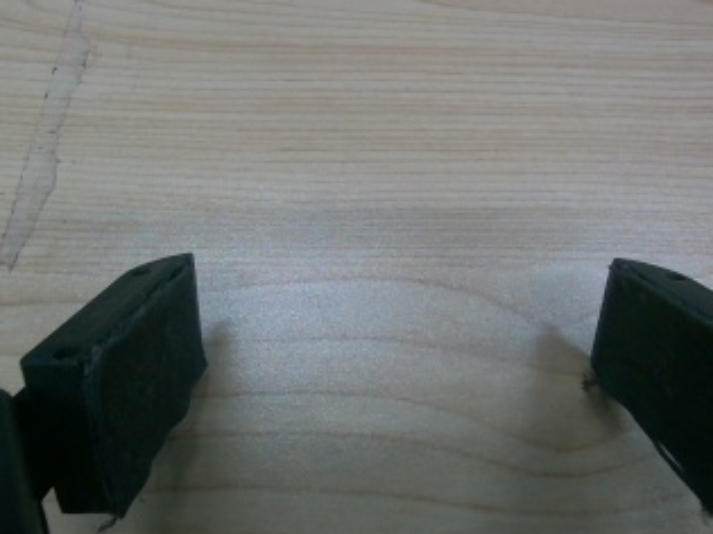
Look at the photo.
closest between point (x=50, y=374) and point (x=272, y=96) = point (x=50, y=374)
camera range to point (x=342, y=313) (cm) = 11.0
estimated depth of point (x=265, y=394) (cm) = 10.2
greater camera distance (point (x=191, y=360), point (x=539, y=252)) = point (x=539, y=252)
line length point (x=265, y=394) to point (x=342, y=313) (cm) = 2.4
